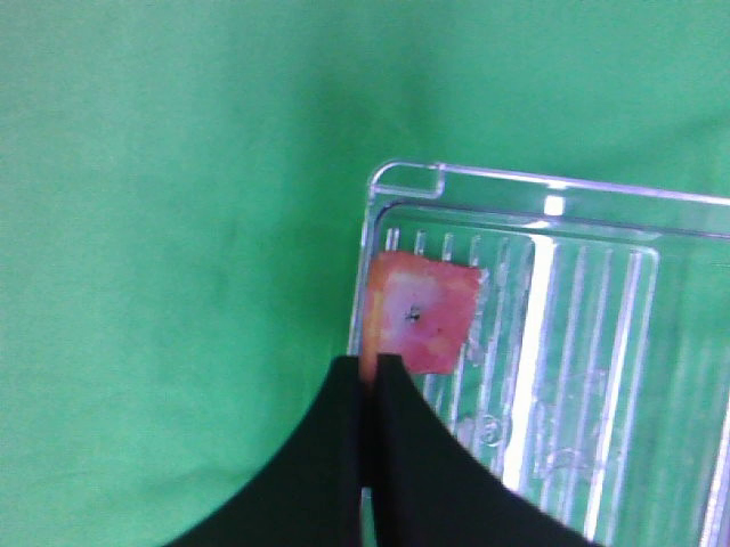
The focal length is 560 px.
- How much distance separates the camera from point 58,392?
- 7.9 inches
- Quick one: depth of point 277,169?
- 8.0 inches
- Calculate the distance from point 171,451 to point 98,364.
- 1.6 inches
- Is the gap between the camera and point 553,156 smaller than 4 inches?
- No
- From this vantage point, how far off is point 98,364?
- 8.0 inches
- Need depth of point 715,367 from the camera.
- 9.4 inches
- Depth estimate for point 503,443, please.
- 8.9 inches
